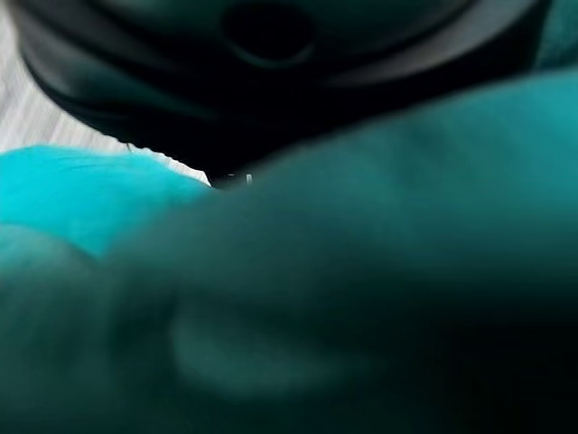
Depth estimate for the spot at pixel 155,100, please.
Around 5.4 centimeters.

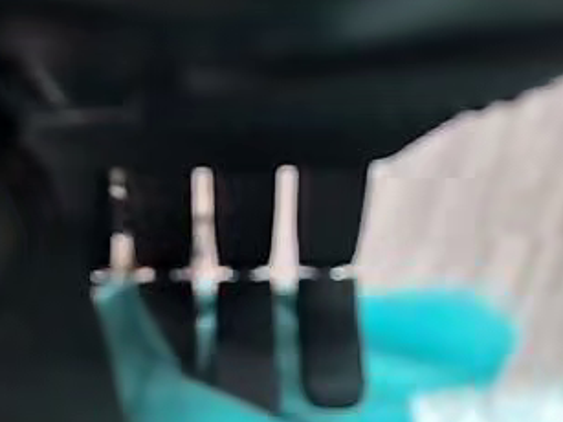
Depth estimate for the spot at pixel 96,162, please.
Around 8.0 centimeters.

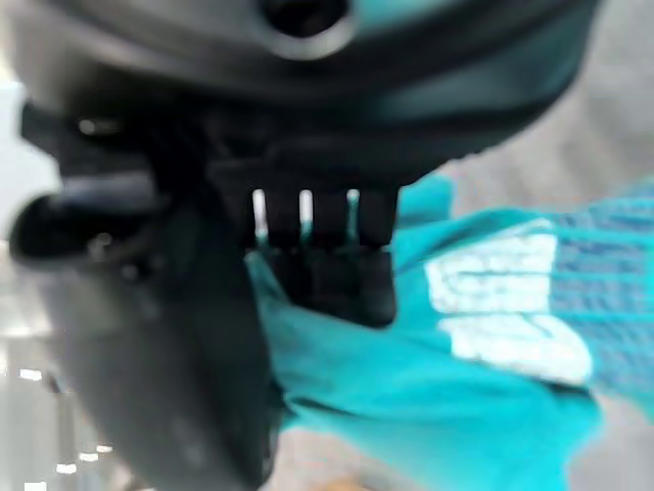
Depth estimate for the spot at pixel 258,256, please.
Around 12.7 centimeters.

